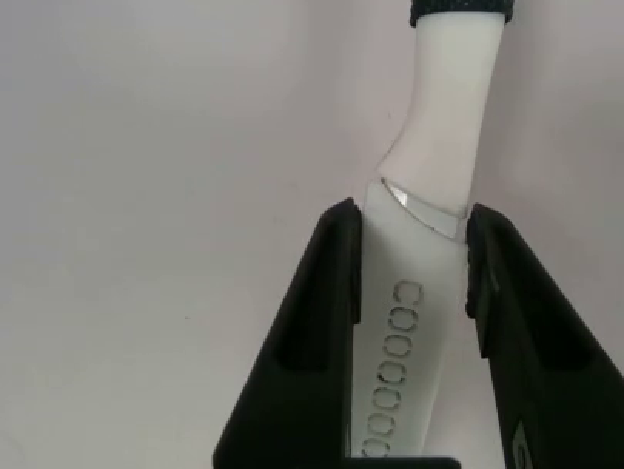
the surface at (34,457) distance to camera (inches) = 7.6
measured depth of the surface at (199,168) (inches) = 6.5
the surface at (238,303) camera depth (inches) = 7.1
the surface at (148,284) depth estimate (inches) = 7.2
